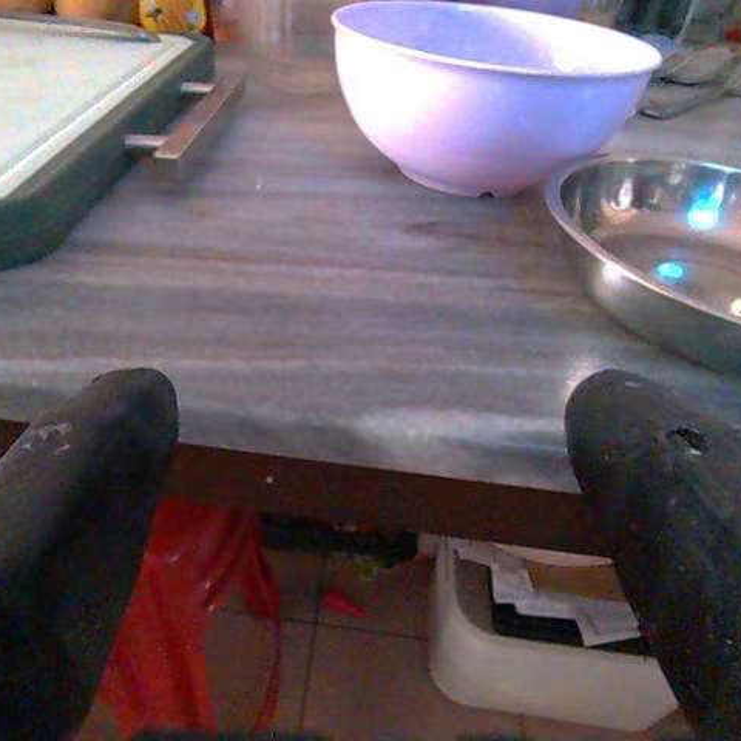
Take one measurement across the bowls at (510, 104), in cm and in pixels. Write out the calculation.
Physical size ~ 11.7 cm
Endpoints: (340, 85), (628, 118)
Size in the image = sqrt((628 - 340)**2 + (118 - 85)**2) = 290 px
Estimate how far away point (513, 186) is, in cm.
27.1
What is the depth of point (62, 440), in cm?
7.3
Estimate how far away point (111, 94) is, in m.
0.301
